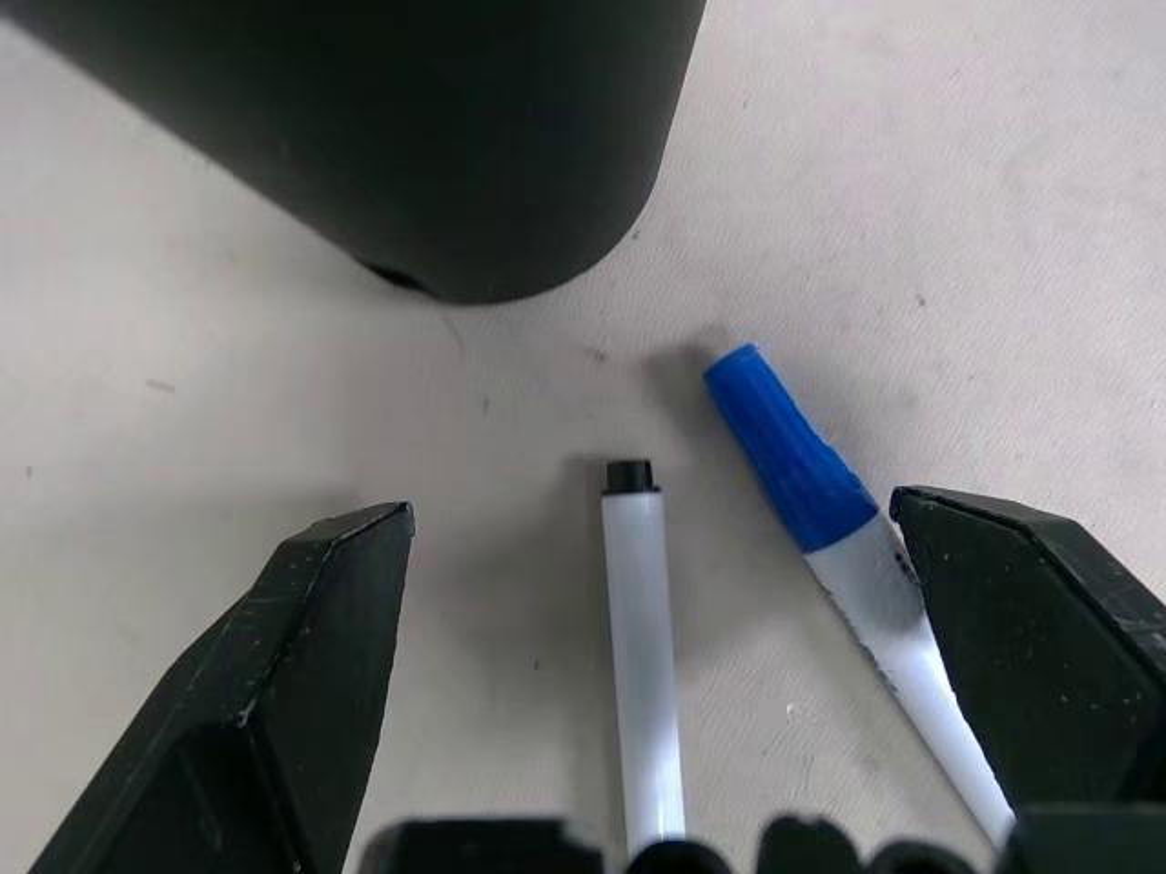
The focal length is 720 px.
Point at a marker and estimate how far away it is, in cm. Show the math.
Pixel: (851, 550)
Edge pixels: (727, 355), (987, 759)
Size in pixels = √((987 − 727)² + (759 − 355)²) = 480 px
True size ≈ 6.3 cm
Distance from the camera = focal length × true size ÷ size in pixels = 720 × 6.3 ÷ 480 = 9.4 cm
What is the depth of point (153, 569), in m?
0.116
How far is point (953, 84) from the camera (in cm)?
12.3
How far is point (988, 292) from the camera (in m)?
0.119
